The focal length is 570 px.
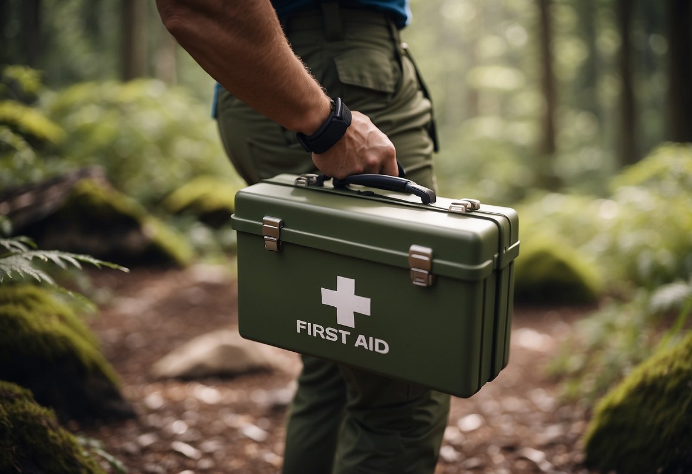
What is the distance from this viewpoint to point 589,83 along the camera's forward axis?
2113cm

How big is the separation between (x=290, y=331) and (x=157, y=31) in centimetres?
1736

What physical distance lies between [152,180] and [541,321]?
5049mm

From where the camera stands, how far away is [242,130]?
1.80 meters

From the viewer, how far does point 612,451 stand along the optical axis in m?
2.27

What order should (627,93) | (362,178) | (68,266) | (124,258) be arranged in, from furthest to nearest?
(627,93) > (124,258) > (68,266) > (362,178)

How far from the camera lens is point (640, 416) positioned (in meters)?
2.23

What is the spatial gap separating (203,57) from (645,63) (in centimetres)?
2298

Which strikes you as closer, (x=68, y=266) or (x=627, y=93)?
(x=68, y=266)

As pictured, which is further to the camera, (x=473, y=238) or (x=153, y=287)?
(x=153, y=287)

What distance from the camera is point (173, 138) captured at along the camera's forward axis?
8302mm

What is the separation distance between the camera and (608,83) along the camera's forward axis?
866 inches

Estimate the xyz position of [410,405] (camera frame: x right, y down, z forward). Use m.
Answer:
(0.19, 0.49, 1.64)

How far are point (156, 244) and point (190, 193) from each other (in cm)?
169

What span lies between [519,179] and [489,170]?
3.55 feet

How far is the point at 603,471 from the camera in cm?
228

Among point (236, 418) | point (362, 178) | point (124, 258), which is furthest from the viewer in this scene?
point (124, 258)

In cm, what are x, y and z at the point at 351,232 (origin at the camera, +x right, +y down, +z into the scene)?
(1, -1, 142)

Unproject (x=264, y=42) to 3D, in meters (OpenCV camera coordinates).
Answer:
(-0.19, -0.46, 1.35)

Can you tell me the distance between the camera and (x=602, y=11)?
17415 millimetres

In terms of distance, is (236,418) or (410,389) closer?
(410,389)

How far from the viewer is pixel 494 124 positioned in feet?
57.0

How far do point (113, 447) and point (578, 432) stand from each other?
2.16 metres
